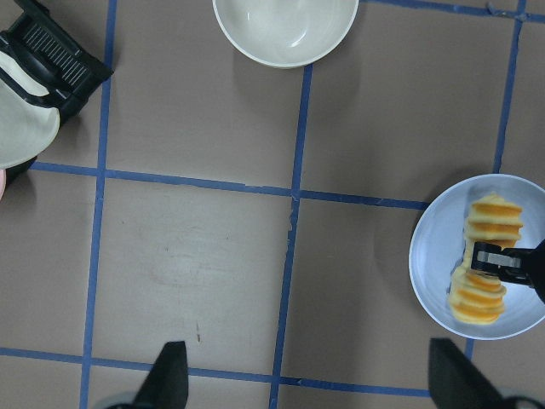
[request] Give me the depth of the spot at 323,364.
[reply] ~50.4 cm.
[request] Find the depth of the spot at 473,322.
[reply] ~47.0 cm.
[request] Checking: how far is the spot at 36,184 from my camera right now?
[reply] ~48.6 cm.
